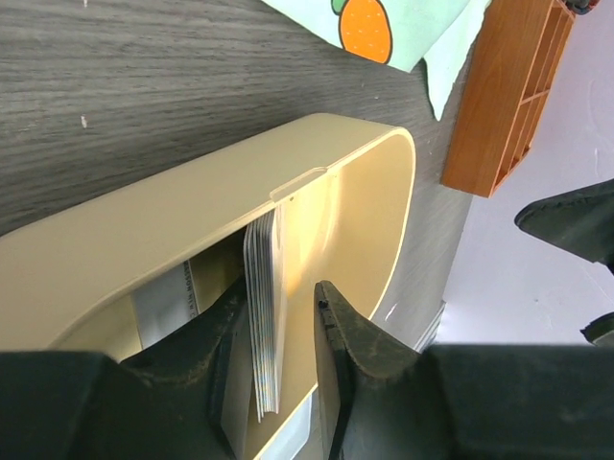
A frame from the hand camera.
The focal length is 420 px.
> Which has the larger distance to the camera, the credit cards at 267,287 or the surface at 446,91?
surface at 446,91
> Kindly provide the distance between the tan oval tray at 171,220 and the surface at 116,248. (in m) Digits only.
0.014
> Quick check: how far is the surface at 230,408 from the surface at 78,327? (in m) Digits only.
0.032
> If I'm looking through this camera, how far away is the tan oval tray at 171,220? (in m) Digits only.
0.095
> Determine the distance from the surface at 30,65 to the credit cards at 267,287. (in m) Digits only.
0.082
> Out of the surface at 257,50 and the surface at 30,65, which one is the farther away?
surface at 257,50
